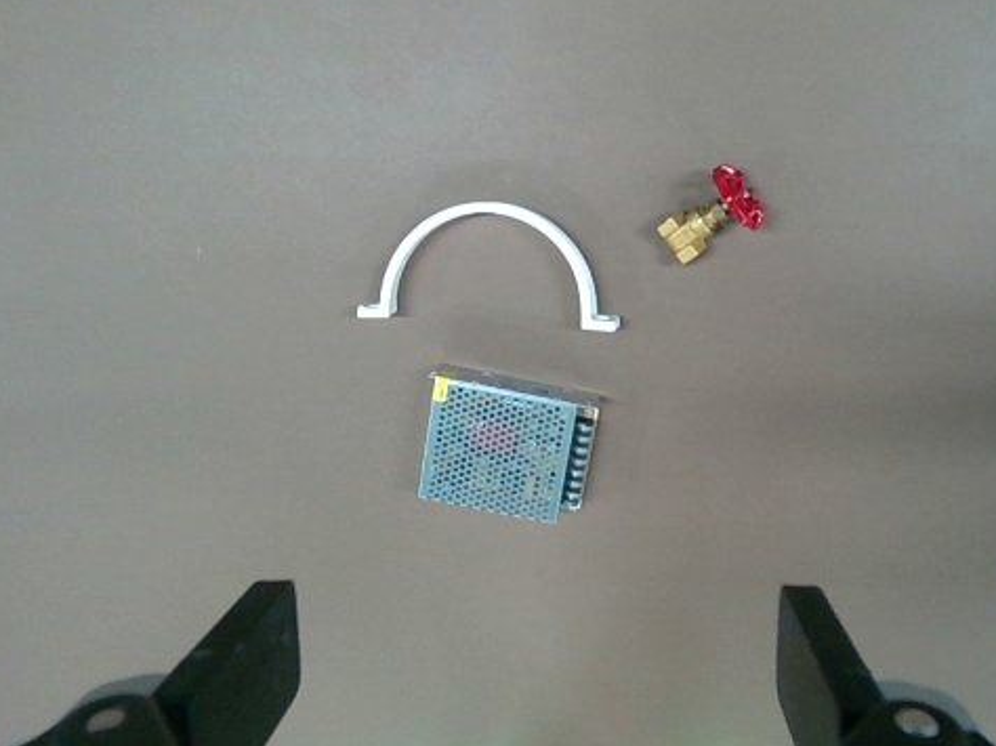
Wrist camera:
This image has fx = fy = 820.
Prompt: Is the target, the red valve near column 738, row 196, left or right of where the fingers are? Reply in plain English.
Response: Hmm, right.

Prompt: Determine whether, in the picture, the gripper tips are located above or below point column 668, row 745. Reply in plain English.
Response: In the picture, the gripper tips are above point column 668, row 745.

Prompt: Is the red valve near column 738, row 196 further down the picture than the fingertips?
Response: No.

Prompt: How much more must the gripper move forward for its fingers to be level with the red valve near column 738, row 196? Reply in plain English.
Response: 41.5 cm along the approach axis.

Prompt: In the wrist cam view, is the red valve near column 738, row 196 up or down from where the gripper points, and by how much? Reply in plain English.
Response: Just 11.4 cm up.

